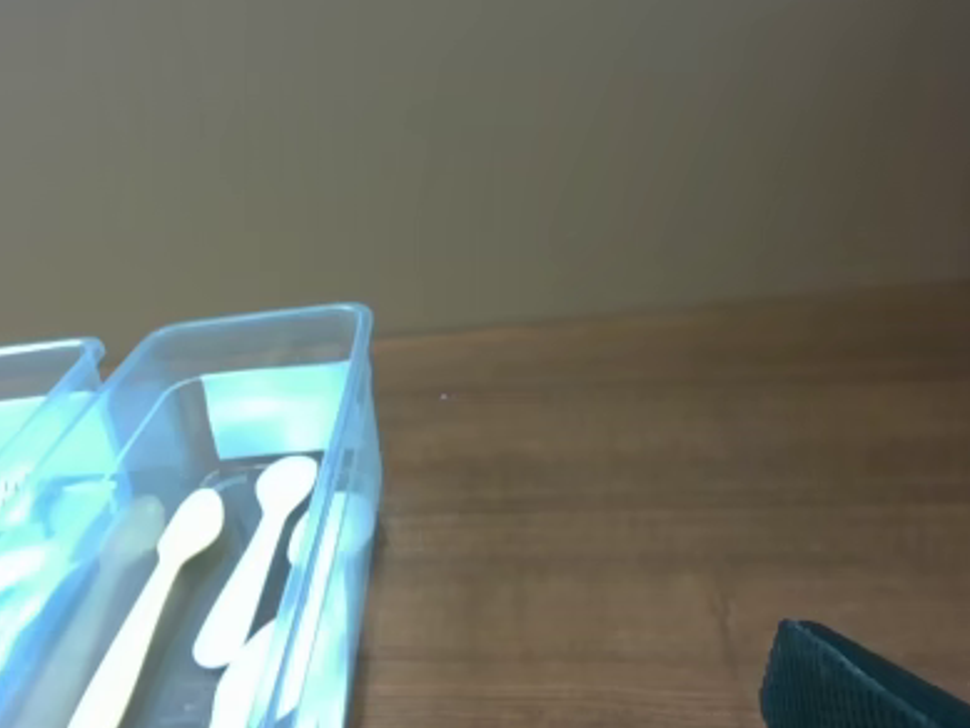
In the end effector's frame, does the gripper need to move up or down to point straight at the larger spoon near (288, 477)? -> Down.
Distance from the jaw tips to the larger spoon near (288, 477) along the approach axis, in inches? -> 12.7 inches.
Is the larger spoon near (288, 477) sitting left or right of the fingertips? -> Left.
